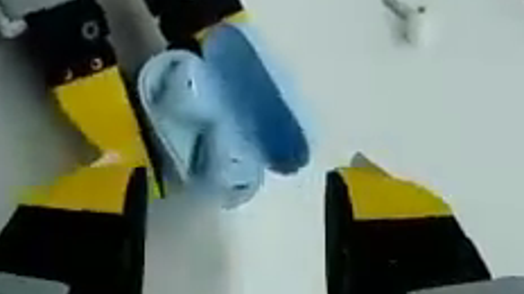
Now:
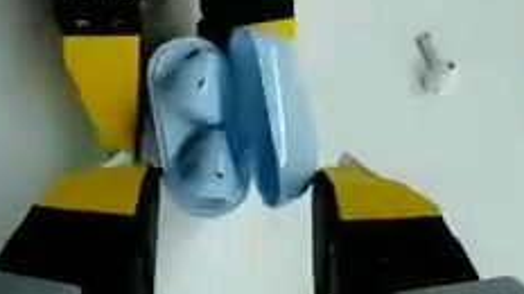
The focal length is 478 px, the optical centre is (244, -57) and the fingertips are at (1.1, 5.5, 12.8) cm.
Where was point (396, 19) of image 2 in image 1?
out of view
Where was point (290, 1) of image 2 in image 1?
out of view
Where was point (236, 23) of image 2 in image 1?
[196, 28]
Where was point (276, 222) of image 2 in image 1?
[299, 200]
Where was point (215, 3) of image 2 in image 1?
[171, 17]
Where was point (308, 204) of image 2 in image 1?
[321, 199]
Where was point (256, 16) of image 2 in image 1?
[211, 17]
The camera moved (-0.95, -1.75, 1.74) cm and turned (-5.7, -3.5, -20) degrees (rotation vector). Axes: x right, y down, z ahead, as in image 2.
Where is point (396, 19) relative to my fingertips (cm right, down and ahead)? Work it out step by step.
In image 1: out of view, so can't triangulate
Estimated depth: about 22.9 cm
Right of the camera: about 7.6 cm
Down from the camera: about 3.8 cm
From the fingertips = (right, down, depth) - fingertips = (7.6, 3.8, 22.9) - (1.1, 5.5, 12.8) = (6.5, -1.7, 10.1) cm
Would closing now pinch that exact spot? no
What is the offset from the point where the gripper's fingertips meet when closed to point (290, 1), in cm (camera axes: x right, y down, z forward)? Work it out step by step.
In image 1: out of view, so can't triangulate
Estimated depth: about 14.0 cm
Right of the camera = (x - centre x) * depth / focal length = (290 - 244) * 14.0 / 478 = 1.3 cm
Down from the camera = (y - centre y) * depth / focal length = (1 - (-57)) * 14.0 / 478 = 1.7 cm
From the fingertips = (right, down, depth) - fingertips = (1.3, 1.7, 14.0) - (1.1, 5.5, 12.8) = (0.2, -3.8, 1.2) cm
Would closing now pinch that exact spot? no
